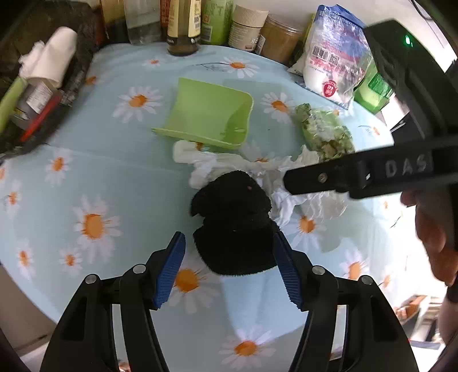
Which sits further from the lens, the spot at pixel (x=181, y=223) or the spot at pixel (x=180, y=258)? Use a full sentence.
Of the spot at pixel (x=180, y=258) and the spot at pixel (x=181, y=223), the camera is farther from the spot at pixel (x=181, y=223).

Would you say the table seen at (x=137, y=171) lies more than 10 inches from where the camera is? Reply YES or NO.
NO

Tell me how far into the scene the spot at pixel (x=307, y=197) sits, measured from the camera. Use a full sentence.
From where the picture was taken, the spot at pixel (x=307, y=197) is about 5.6 inches away.

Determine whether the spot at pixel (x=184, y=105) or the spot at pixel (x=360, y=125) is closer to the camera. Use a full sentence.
Comparing the spot at pixel (x=184, y=105) and the spot at pixel (x=360, y=125), the smaller distance from the camera belongs to the spot at pixel (x=184, y=105).

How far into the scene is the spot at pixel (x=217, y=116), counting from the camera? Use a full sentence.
Relative to the camera, the spot at pixel (x=217, y=116) sits at a depth of 6.9 inches.

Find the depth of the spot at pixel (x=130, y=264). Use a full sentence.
The distance from the camera to the spot at pixel (x=130, y=264) is 5.2 inches.

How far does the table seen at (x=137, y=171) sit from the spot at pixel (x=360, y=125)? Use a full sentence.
distance from the spot at pixel (x=360, y=125) to the table seen at (x=137, y=171) is roughly 14.1 inches

